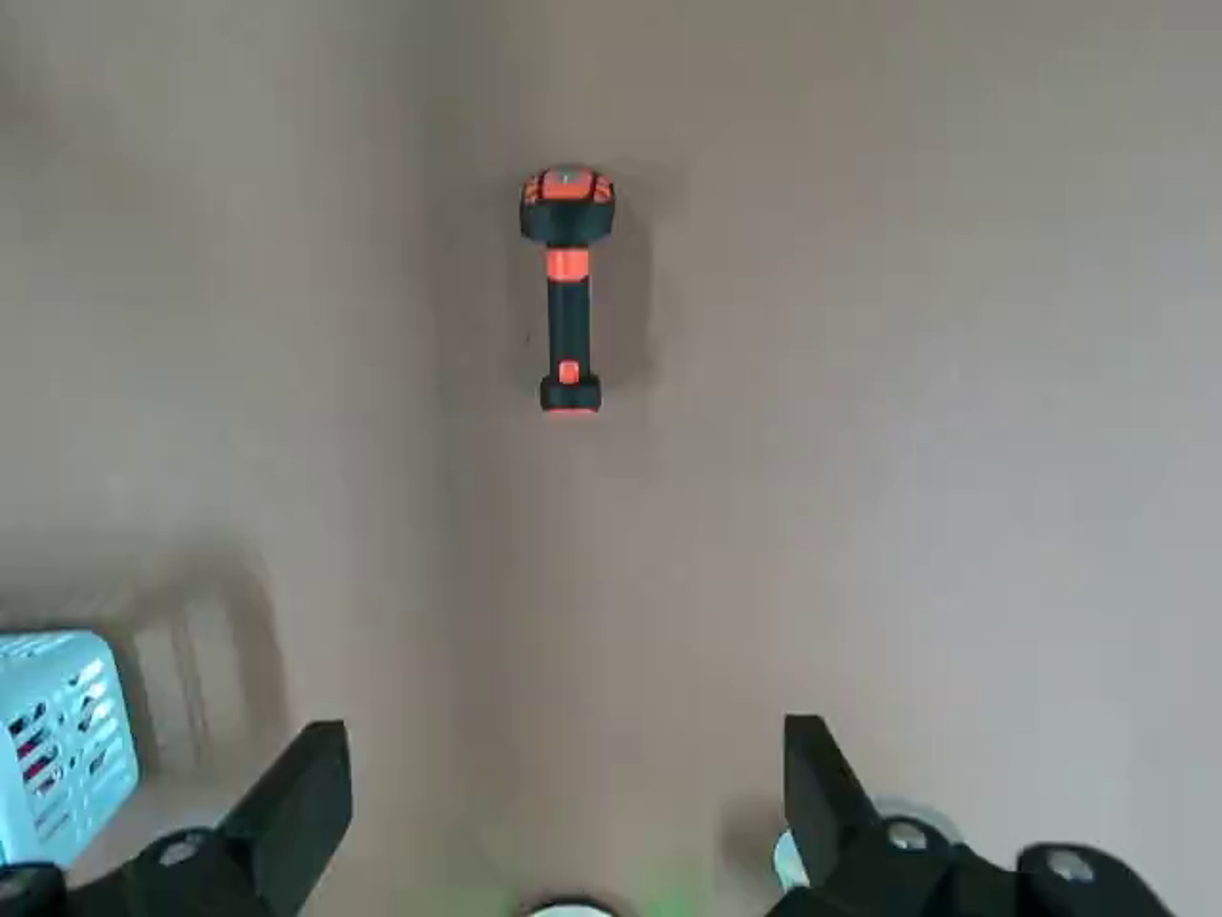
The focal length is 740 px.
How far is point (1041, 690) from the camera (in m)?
0.69
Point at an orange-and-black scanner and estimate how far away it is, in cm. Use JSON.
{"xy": [566, 211], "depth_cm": 52.5}
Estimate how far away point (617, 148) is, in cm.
59.9
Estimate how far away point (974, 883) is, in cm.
9.4
